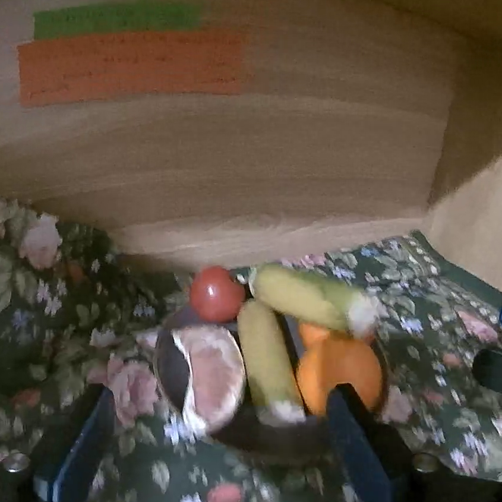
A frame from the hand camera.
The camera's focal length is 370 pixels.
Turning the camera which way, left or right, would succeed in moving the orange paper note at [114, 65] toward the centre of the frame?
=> Left.
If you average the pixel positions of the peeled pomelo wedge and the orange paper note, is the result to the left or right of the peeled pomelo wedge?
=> Left.
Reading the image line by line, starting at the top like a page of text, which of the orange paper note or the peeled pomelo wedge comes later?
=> The peeled pomelo wedge.
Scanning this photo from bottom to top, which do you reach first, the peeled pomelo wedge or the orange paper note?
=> The peeled pomelo wedge.
